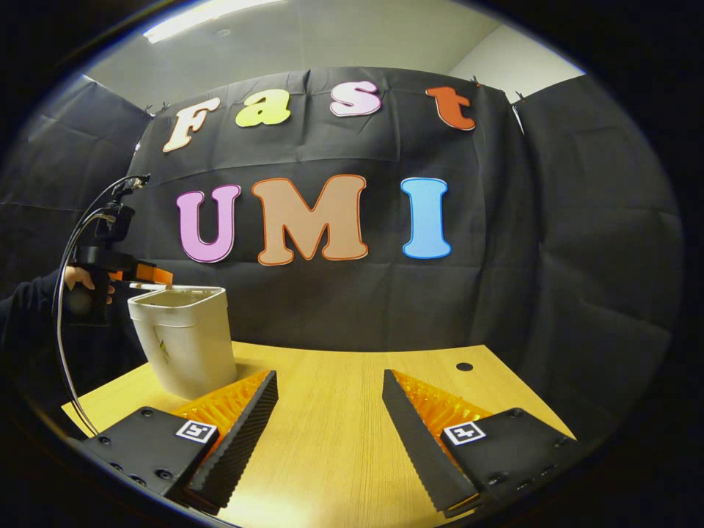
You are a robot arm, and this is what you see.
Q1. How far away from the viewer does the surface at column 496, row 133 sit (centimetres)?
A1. ~71.4 centimetres

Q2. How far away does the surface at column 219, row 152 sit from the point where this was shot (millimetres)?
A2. ~747 millimetres

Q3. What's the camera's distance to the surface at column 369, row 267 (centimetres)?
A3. ~75.6 centimetres

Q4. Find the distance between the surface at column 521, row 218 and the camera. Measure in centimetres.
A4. ~73.3 centimetres

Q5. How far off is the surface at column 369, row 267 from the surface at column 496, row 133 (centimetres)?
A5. ~82.1 centimetres

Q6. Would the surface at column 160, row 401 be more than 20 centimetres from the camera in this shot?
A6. yes

